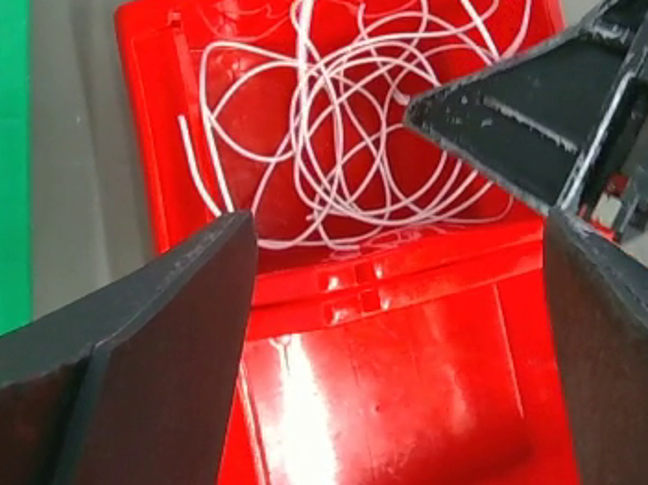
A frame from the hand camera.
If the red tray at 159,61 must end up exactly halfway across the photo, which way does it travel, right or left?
right
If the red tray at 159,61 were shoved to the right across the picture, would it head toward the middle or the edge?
the middle
